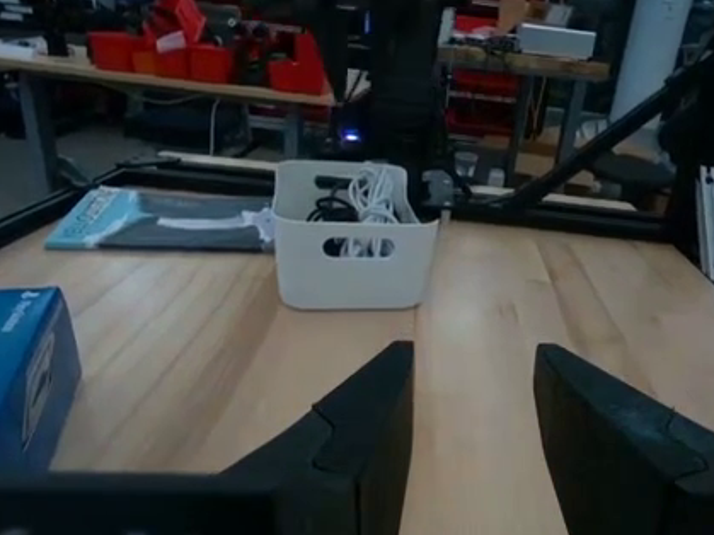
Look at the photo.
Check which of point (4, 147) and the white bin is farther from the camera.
point (4, 147)
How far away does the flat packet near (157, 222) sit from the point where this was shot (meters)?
0.617
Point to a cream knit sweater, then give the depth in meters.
Not in view.
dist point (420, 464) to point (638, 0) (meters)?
4.024
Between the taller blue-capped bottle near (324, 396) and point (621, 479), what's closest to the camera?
Not found.
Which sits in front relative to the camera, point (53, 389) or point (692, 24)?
point (53, 389)
